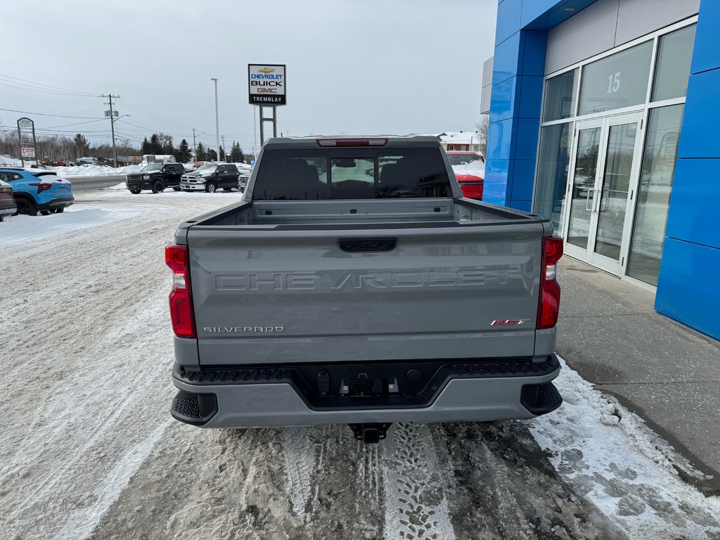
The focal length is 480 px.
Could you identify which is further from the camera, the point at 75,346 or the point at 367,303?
the point at 75,346

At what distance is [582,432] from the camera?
3.45 m

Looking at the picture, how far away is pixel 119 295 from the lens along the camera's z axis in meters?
6.84

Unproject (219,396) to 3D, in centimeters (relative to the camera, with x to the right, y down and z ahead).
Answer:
(-74, 66, 251)

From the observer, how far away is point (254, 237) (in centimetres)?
236

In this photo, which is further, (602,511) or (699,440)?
(699,440)

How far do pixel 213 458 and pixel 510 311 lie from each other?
2130 mm

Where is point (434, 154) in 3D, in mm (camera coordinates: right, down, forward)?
(682, -1063, 4379)

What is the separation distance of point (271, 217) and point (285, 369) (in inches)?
80.3

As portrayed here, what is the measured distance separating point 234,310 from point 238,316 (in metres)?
0.04

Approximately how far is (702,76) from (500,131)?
22.7 ft

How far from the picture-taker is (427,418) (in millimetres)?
2590

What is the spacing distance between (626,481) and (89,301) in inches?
256

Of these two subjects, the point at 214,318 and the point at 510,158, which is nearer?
the point at 214,318

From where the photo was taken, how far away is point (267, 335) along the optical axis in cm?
250

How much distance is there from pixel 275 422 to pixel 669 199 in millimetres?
6386

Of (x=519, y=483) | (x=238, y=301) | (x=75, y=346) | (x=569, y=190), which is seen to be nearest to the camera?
(x=238, y=301)

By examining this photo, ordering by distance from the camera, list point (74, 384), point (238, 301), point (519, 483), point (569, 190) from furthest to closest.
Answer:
point (569, 190) → point (74, 384) → point (519, 483) → point (238, 301)

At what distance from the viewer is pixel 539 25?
1037cm

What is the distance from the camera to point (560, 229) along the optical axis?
1021 cm

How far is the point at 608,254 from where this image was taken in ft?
26.9

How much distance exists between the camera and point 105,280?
7672 millimetres

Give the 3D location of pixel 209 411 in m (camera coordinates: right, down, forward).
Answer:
(-0.81, 0.76, 2.56)
